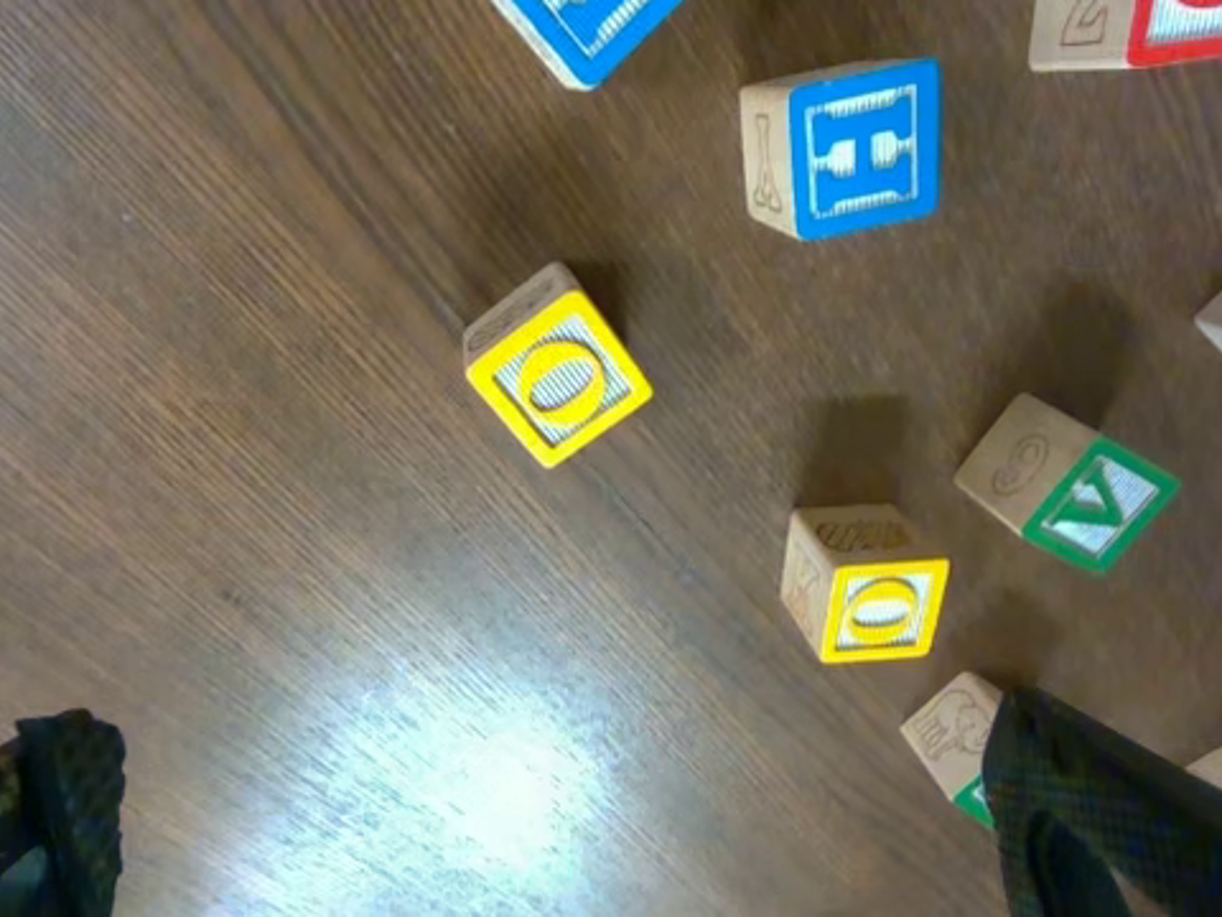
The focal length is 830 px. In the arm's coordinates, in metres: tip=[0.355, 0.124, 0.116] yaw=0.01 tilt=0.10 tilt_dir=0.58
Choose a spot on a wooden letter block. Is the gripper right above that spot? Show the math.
Wooden letter block: at (864, 574)
Where the gripper would land: (483, 397)
Gap right in the image ≈ 0.093 m
Gap up in the image ≈ -0.038 m
Image right, in the arm's axes = (cos(yaw), sin(yaw)) = (cos(0.01), sin(0.01)) = (1.000, 0.010)
Image up, in the arm's axes = (-sin(yaw), cos(yaw)) = (-0.010, 1.000)
Move = gap right · image right + gap up · image up = 0.093 · (1.000, 0.010) + (-0.038) · (-0.010, 1.000) = (0.093, -0.037) m
Goal = tip + move = (0.355, 0.124) + (0.093, -0.037) = (0.448, 0.087) m
Length of the move = √(0.093² + (-0.037)²) = 0.100 m
Lined up (within 0.02 m)? 0.100 ≥ 0.02, so no
